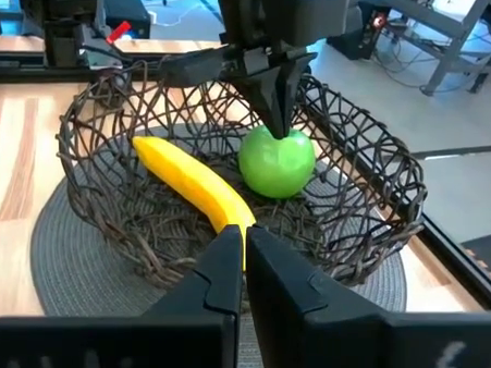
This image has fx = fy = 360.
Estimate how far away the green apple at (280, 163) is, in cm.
37.4
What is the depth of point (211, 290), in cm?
6.6
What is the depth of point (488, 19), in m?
2.756
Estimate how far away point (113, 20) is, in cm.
183.2
